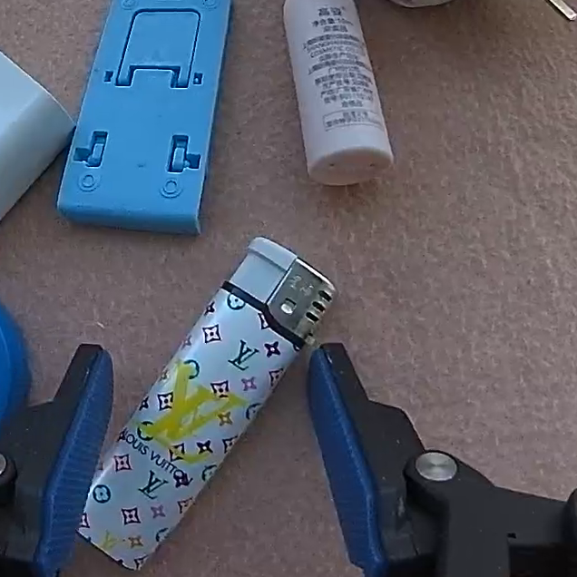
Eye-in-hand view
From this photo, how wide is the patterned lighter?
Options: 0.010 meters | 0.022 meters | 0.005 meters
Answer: 0.022 meters
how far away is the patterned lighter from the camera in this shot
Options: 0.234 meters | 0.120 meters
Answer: 0.120 meters
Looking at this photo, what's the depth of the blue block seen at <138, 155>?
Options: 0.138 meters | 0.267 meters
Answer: 0.138 meters
